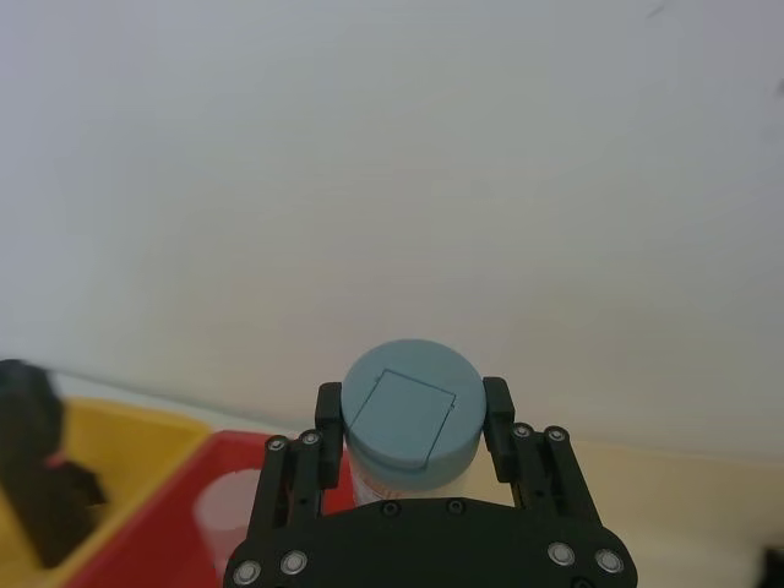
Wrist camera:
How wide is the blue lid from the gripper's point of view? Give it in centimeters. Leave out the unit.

4.5

